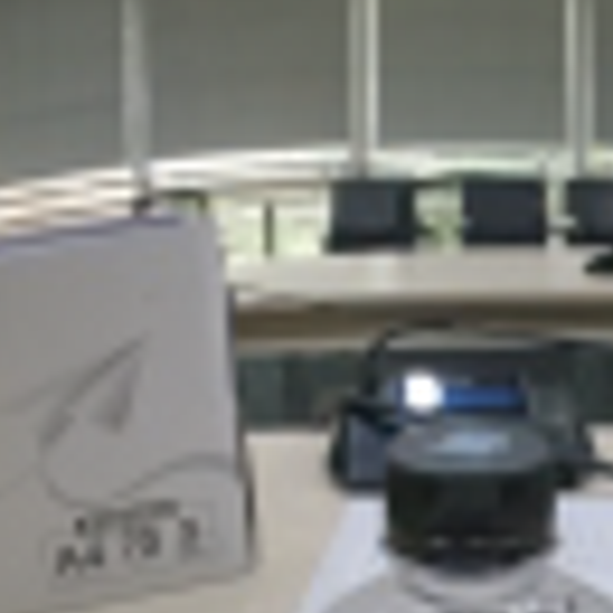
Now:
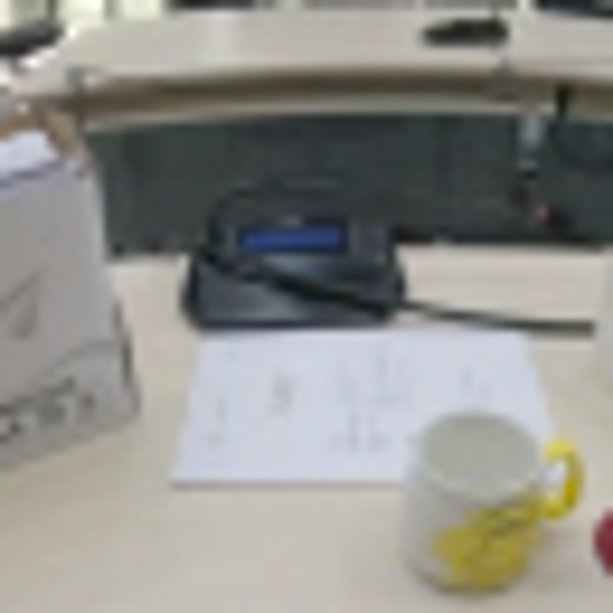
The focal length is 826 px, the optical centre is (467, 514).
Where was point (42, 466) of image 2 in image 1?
[125, 608]
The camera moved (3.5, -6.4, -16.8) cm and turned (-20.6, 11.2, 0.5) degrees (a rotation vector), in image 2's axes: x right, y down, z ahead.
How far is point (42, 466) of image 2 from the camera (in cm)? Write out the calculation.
In image 1: (125, 608)
Lens distortion: too large to triangulate
Depth ≈ 57.7 cm
